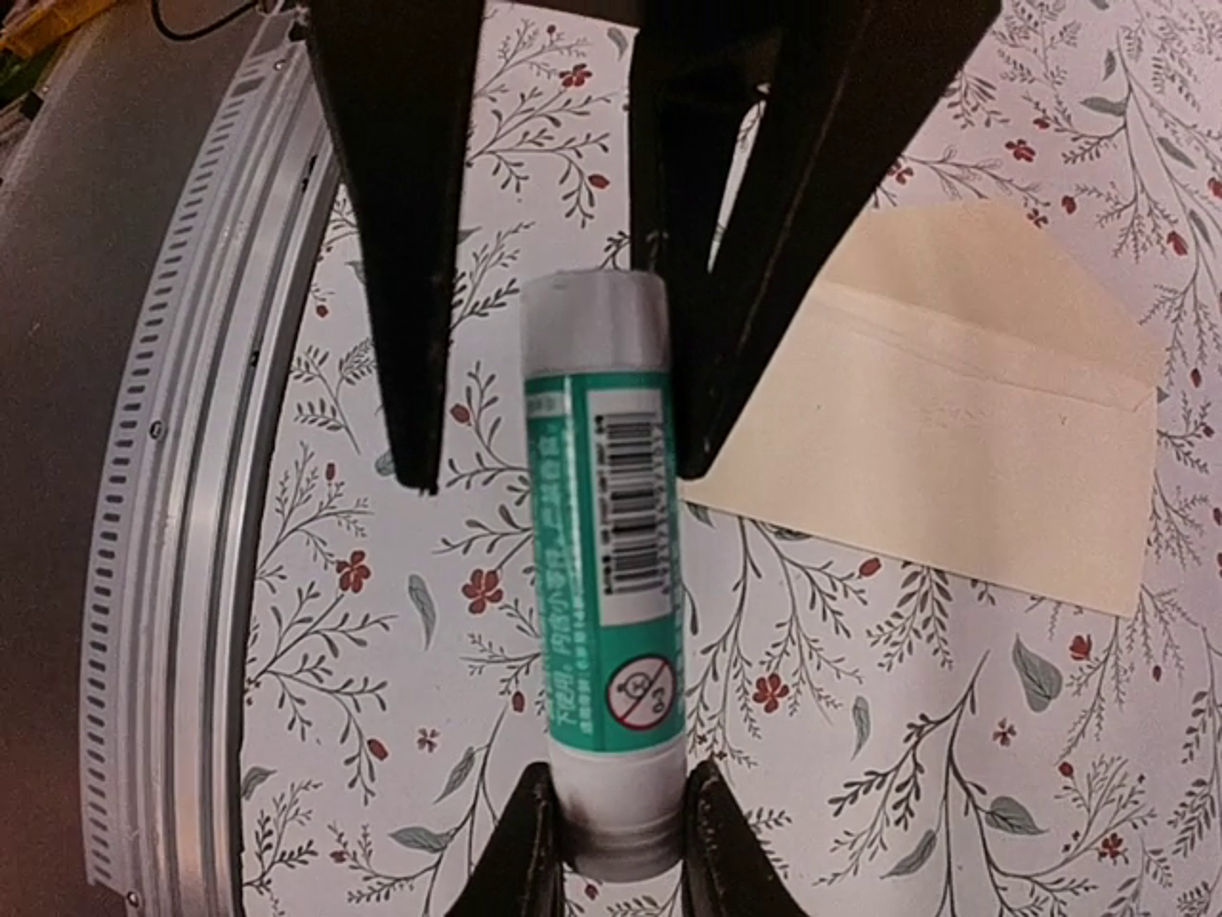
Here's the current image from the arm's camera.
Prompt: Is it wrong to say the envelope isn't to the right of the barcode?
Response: yes

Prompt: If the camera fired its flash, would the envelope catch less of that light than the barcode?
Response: yes

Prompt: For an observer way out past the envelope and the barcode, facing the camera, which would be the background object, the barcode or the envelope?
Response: the barcode

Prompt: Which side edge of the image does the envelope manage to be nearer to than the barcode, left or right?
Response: right

